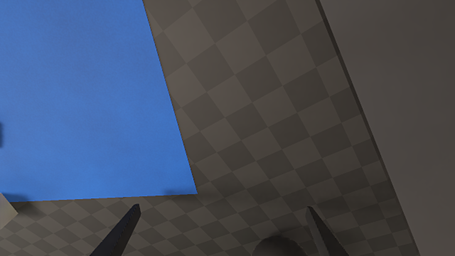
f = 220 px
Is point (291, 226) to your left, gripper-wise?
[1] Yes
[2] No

2

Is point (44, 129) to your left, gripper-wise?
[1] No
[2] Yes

2

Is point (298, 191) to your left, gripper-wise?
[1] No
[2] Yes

1

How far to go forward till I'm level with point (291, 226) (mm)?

8 mm

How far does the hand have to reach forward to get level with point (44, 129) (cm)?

1.1 cm

